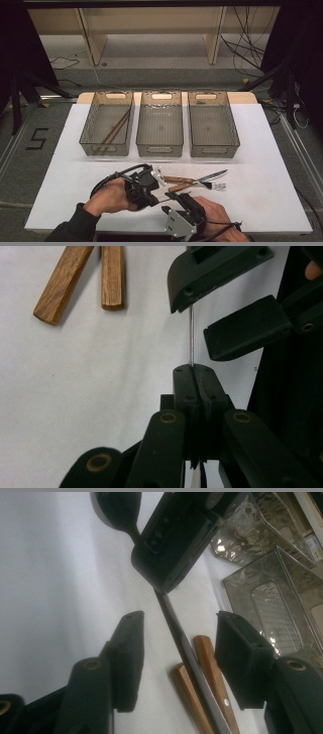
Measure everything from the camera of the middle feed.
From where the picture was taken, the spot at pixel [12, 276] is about 16.0 cm away.
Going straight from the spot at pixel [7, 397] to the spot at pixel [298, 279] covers 23.8 cm.
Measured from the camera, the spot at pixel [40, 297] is 16.1 cm away.
